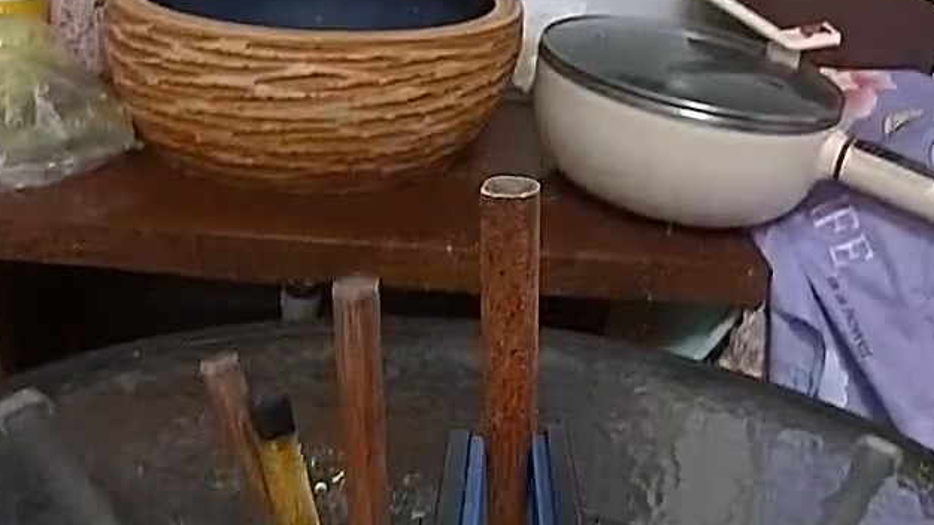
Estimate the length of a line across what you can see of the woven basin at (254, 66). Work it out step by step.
Physical size ≈ 34.4 cm
Edge pixels: (107, 54), (504, 87)
Size in the image = sqrt((504 - 107)^2 + (87 - 54)^2) = 398 px
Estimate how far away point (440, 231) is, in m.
0.726
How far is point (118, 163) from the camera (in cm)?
74.9
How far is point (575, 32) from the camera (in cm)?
83.9
